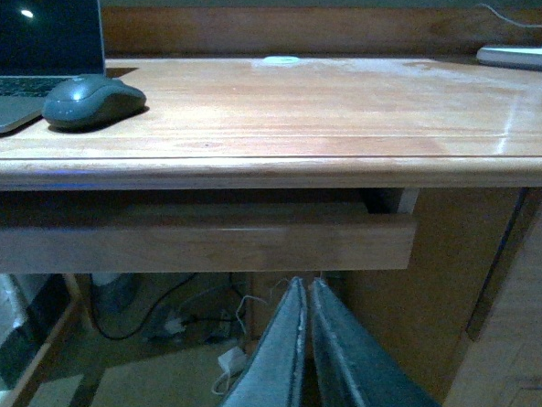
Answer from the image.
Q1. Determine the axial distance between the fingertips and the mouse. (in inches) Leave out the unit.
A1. 9.4

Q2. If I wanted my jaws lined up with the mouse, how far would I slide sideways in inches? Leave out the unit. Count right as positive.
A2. -6.7

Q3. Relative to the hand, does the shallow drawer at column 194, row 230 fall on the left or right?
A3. left

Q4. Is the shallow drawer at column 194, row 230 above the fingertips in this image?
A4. yes

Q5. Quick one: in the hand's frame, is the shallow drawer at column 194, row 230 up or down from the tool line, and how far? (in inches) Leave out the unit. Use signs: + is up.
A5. -3.8

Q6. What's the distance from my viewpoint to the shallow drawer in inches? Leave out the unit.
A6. 11.9

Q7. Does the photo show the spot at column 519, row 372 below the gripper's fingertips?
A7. yes

